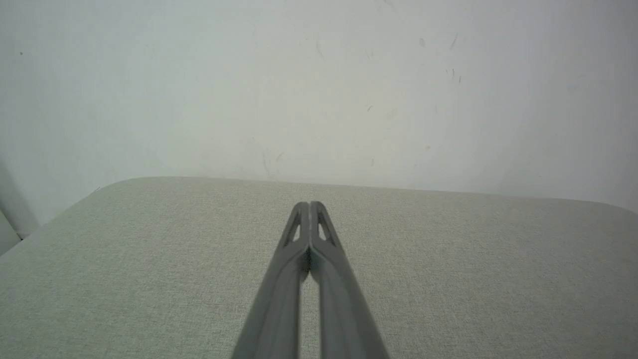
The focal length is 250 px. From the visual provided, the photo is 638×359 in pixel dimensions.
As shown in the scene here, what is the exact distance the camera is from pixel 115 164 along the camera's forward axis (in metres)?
0.655

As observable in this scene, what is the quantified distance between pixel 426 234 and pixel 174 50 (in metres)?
0.592

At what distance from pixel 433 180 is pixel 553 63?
0.353 meters

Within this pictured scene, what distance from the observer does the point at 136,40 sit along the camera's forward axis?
19.81 inches

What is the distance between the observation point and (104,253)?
11.28 inches

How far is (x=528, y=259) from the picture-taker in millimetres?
277

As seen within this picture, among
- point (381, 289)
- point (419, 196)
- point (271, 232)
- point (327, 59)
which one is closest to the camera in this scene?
point (381, 289)

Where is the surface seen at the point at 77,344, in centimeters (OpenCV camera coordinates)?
(-20.1, 14.3, 19.1)

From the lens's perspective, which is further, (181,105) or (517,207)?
(181,105)

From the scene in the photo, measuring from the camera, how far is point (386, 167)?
0.629 m

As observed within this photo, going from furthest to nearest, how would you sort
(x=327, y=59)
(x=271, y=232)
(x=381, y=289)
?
(x=327, y=59) > (x=271, y=232) > (x=381, y=289)

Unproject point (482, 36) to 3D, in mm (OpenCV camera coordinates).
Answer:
(331, -274, 474)

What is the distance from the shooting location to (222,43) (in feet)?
1.644

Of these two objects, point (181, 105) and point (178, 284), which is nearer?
point (178, 284)

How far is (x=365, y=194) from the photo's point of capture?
1.351 ft

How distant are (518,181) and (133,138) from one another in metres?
1.008

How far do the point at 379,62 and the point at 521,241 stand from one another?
401 millimetres

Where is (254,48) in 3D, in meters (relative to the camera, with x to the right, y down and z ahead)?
(-0.128, -0.259, 0.504)

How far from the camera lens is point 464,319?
216mm

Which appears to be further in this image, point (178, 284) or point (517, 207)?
point (517, 207)

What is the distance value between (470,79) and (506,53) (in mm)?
82

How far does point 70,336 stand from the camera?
0.197 metres

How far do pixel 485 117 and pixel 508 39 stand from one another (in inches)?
6.42
